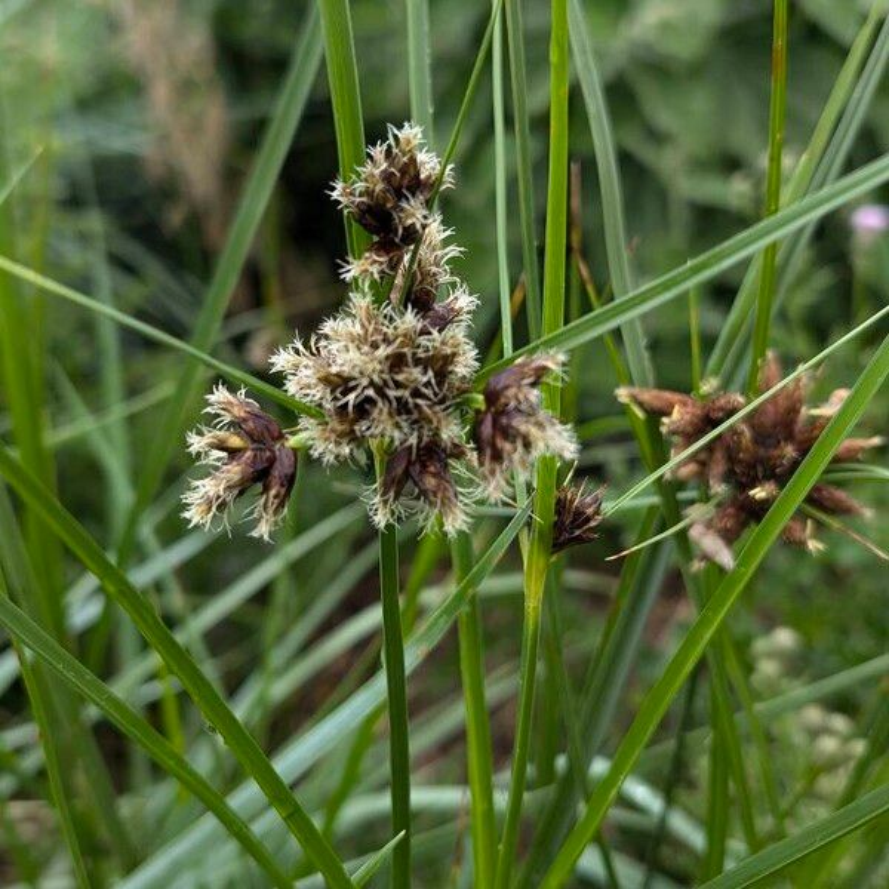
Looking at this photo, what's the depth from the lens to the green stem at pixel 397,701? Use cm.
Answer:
29.4 cm
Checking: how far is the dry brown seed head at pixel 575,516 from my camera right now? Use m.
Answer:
0.298 m
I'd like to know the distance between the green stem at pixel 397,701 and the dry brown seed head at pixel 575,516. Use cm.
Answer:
3.8 cm
